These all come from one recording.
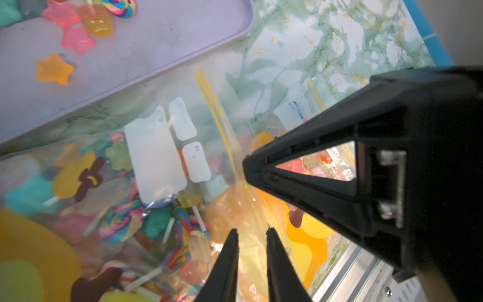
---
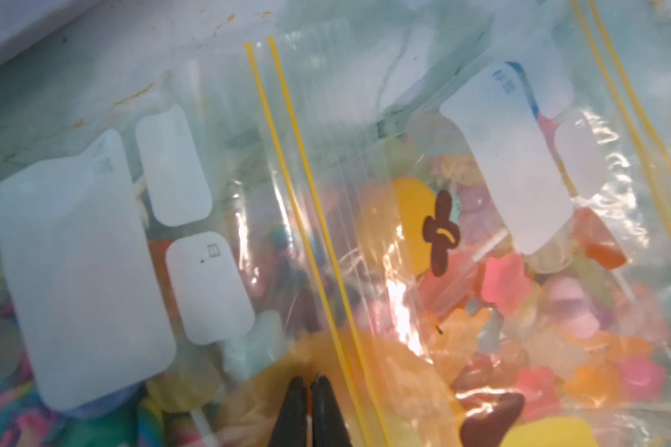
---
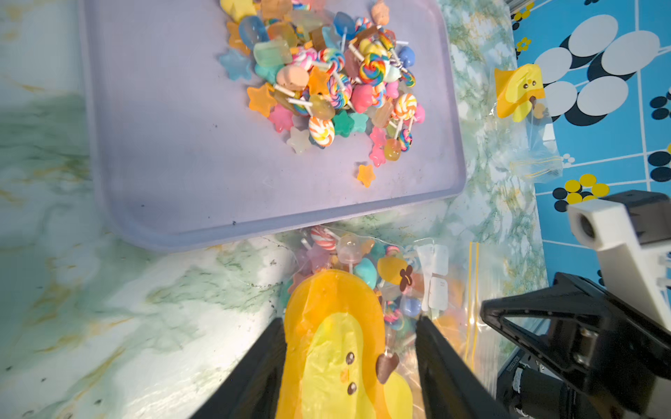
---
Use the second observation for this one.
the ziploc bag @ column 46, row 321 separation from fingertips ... 69mm.
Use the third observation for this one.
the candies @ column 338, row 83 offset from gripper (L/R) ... Left 8mm.
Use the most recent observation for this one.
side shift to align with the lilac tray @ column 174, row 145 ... Left 111mm.
